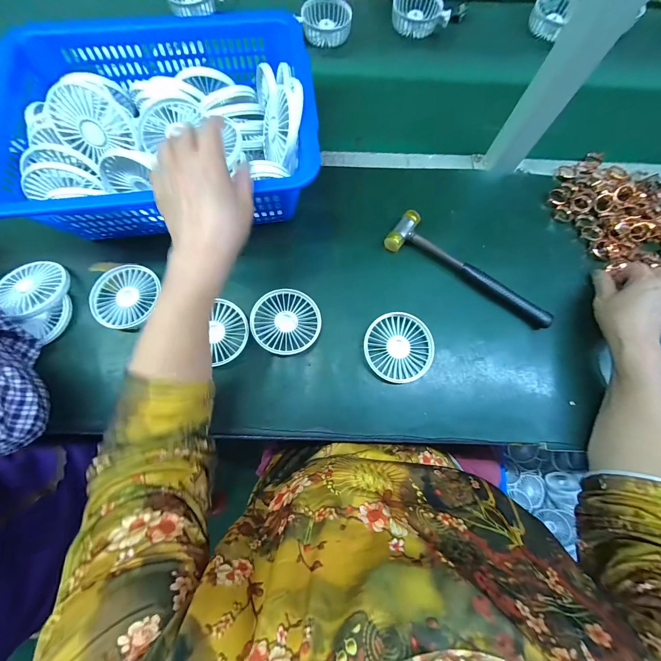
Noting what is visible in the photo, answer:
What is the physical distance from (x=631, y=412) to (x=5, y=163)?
77.7 cm

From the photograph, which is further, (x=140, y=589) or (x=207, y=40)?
(x=207, y=40)

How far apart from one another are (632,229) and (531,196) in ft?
0.487

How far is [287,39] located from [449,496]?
57.3 cm

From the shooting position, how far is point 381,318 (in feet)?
1.239

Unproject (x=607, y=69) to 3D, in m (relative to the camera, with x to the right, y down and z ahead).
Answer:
(0.822, -0.773, 0.856)

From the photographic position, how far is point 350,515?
0.759 feet

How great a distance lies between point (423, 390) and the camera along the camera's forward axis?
37.0cm

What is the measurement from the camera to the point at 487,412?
14.31 inches

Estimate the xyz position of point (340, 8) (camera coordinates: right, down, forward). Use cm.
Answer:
(1.7, -56.0, 50.2)

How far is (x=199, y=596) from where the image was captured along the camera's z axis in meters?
0.165

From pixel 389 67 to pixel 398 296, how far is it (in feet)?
1.713

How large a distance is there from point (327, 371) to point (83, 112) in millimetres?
400

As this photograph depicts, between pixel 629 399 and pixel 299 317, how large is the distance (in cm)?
39.7

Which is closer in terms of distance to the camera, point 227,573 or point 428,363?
point 227,573

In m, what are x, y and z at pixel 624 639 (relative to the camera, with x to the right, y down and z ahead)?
(0.174, 0.183, 0.171)

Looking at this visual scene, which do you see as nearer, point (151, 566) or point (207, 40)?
point (151, 566)

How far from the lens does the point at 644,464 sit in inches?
12.31

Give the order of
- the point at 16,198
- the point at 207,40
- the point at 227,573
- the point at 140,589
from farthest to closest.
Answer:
the point at 207,40
the point at 16,198
the point at 227,573
the point at 140,589

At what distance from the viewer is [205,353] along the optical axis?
0.281m

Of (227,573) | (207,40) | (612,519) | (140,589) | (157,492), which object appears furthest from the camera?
(207,40)

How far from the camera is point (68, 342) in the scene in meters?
0.377

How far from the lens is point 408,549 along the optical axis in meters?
0.197
